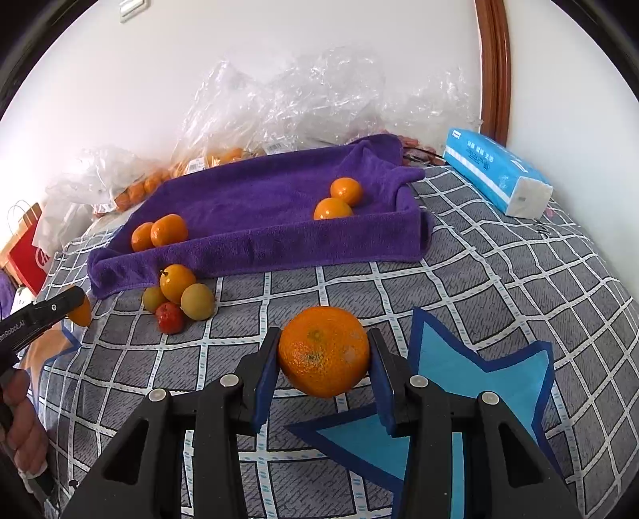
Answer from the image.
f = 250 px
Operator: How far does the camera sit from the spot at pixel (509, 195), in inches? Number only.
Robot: 8.1
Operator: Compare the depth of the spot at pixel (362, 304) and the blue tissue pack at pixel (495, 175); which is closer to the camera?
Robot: spot at pixel (362, 304)
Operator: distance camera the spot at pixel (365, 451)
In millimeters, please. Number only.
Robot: 93
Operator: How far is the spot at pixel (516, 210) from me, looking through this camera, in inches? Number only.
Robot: 8.5
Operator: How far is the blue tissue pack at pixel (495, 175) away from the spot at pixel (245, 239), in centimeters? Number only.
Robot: 27.9
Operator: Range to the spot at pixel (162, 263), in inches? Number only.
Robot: 7.2
